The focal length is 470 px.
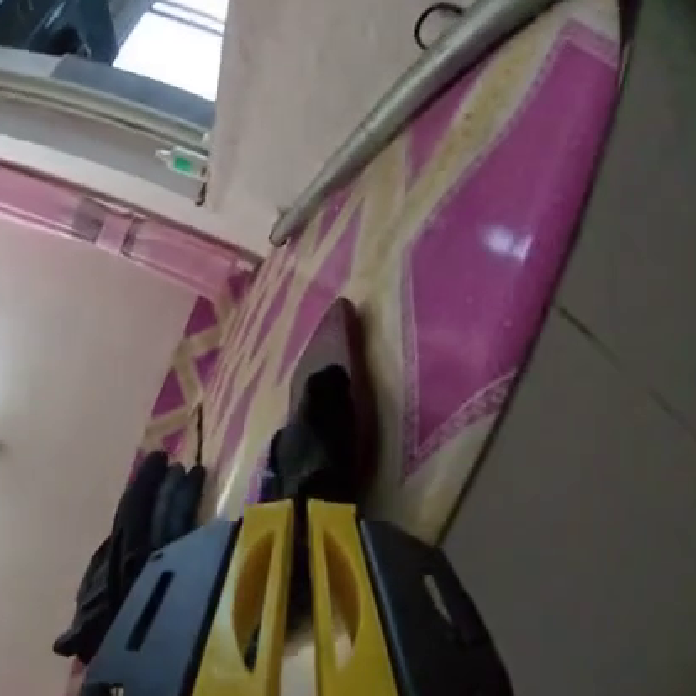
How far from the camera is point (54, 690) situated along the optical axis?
2.040m

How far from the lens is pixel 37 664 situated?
6.601 feet

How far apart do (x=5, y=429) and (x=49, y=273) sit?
81.2 centimetres

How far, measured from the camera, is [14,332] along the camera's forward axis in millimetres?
2005

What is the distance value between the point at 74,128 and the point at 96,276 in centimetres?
91.7

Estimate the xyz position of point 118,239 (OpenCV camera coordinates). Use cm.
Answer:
(-95.8, -51.5, 193.4)

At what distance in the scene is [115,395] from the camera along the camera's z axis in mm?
2164

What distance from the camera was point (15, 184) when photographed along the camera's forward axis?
5.415ft

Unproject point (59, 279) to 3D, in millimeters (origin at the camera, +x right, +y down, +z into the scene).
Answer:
(-1350, -406, 2067)

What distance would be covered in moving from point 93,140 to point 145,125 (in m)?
0.180

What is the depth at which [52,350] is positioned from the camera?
2.071 metres

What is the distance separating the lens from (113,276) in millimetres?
2150

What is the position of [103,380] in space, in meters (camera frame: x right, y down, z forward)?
(-1.187, 0.105, 2.149)

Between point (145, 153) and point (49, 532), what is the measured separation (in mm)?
1931

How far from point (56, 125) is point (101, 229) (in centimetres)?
63.1

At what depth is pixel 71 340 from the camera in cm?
209.7

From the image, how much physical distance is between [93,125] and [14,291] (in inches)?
43.07

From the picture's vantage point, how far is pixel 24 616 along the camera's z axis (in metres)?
2.005
